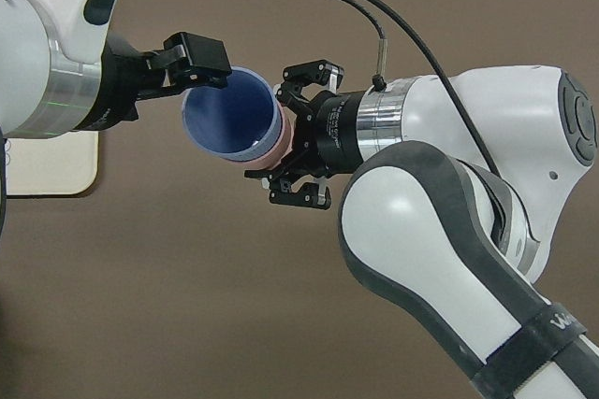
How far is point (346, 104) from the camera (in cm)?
55.1
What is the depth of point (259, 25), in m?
0.89
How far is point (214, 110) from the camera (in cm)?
61.2
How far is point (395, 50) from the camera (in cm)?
88.1
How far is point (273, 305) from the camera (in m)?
0.84
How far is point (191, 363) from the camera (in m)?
0.83
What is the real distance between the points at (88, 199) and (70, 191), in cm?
2.4
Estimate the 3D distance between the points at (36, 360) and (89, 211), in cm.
19.9
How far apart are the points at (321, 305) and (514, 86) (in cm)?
48.7
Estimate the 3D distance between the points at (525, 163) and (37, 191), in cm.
68.3
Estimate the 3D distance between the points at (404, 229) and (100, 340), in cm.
61.3
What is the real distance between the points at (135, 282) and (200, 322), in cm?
10.1
